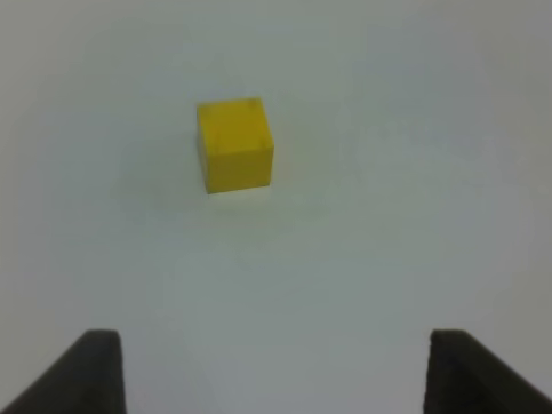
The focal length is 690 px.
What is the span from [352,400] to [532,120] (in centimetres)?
22.7

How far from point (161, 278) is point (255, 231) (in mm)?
61

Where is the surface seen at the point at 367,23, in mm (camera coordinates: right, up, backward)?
(68, 136, -512)

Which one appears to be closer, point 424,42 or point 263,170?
point 263,170

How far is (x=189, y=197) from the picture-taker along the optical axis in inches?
16.73

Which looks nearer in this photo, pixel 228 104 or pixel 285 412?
pixel 285 412

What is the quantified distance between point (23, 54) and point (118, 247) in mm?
181

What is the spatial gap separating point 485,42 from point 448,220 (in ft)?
0.52

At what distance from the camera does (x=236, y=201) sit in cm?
42.3

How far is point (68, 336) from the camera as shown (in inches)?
14.68

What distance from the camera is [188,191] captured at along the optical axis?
42.7 cm

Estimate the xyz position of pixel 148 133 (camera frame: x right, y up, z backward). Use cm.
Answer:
(-8.4, 4.8, -45.2)

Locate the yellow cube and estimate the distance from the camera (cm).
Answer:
(234, 145), 39.4 cm

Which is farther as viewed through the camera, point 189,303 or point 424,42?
point 424,42

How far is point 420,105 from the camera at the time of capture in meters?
0.47

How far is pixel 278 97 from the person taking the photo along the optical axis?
471mm

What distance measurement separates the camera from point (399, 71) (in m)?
0.49

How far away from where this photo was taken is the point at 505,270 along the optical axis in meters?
0.40
